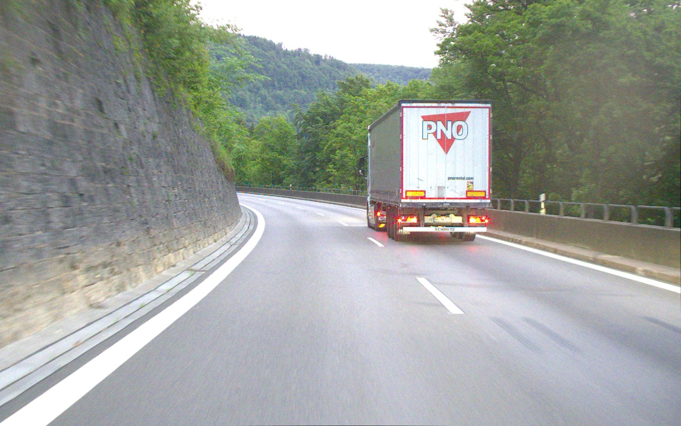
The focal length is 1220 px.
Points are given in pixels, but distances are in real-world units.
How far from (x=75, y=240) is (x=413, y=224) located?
21125mm

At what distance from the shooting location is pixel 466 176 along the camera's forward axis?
32667mm

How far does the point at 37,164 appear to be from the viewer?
13.6 metres

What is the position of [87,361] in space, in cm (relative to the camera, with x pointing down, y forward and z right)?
(133, 1062, -219)

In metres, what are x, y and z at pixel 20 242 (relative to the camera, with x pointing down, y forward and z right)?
(0.33, 12.18, -3.18)

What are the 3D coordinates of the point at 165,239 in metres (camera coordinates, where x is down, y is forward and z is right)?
(0.53, 21.64, -3.07)

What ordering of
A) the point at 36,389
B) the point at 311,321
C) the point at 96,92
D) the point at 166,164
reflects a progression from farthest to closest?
the point at 166,164
the point at 96,92
the point at 311,321
the point at 36,389

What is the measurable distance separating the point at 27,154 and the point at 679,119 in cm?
3740

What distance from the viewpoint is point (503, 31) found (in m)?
58.9

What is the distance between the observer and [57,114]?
15.2 meters

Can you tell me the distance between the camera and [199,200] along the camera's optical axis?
29.6 m

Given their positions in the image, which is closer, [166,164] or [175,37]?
[166,164]

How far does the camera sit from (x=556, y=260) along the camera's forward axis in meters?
26.4

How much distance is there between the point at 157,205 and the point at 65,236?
770cm

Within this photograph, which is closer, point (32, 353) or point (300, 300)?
point (32, 353)

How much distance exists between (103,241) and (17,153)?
132 inches

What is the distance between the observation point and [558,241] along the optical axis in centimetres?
3358

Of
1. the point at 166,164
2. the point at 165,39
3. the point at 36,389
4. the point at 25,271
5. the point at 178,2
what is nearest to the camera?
the point at 36,389

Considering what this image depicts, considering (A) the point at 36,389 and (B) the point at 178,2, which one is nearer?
(A) the point at 36,389

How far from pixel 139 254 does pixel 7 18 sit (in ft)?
18.1

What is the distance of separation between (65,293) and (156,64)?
46.2 feet

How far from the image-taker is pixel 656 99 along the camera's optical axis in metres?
47.8

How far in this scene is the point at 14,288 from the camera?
11.5 metres
